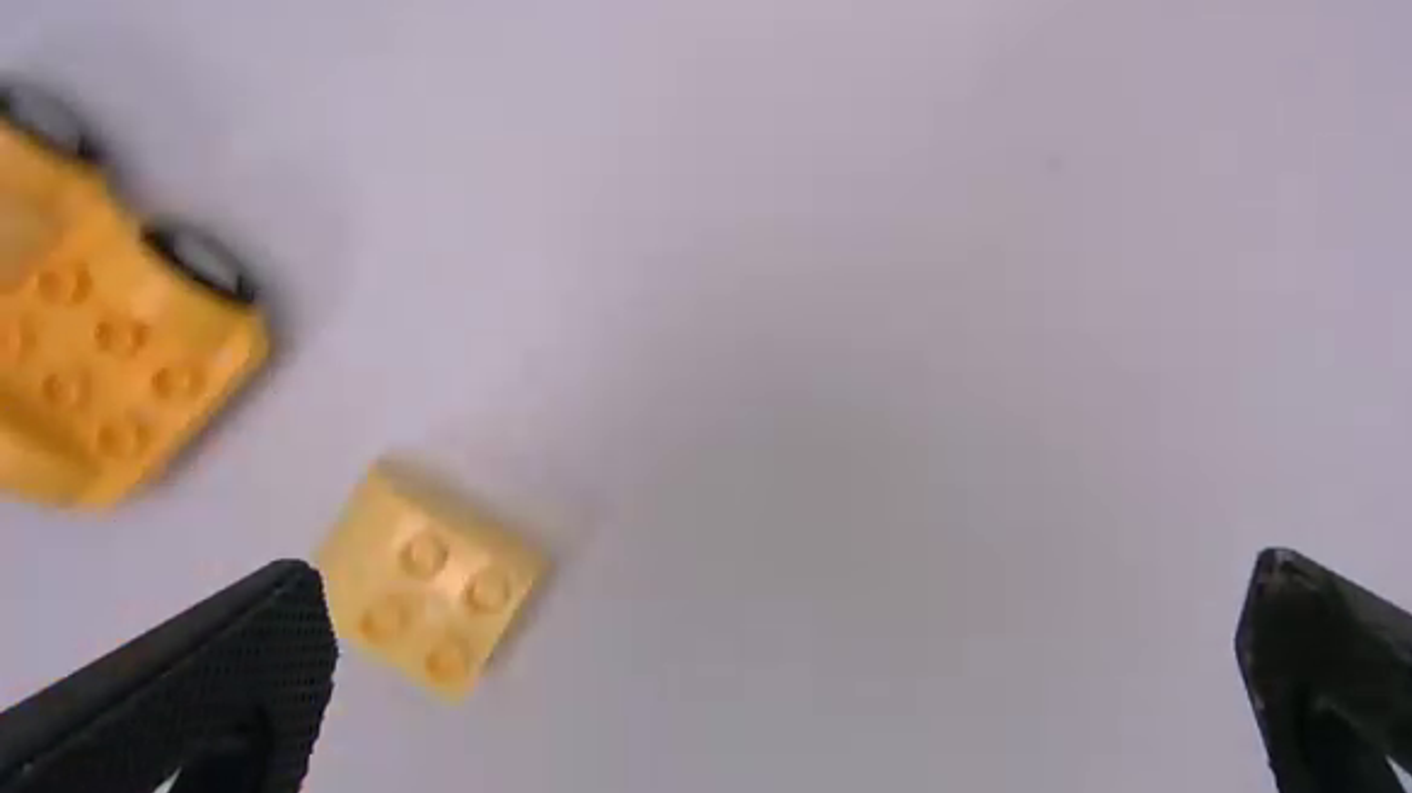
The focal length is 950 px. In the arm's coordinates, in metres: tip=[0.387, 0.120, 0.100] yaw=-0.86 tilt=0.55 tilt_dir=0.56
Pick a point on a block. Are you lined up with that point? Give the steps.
Block: pixel (431, 576)
Going straight down, the gripper lands at: (730, 458)
Offset right in the picture ~ -0.066 m
Offset up in the picture ~ -0.023 m
Picture right, in the arm's axes = (cos(yaw), sin(yaw)) = (cos(-0.86), sin(-0.86)) = (0.652, -0.758)
Picture up, in the arm's axes = (-sin(yaw), cos(yaw)) = (0.758, 0.652)
Move = offset right * picture right + offset up * picture up = -0.066 * (0.652, -0.758) + (-0.023) * (0.758, 0.652) = (-0.060, 0.035) m
Target = tip + move = (0.387, 0.120) + (-0.060, 0.035) = (0.327, 0.155) m
Length of the move = sqrt((-0.060)**2 + 0.035**2) = 0.069 m
Lined up (within 0.02 m)? 0.069 >= 0.02, so no
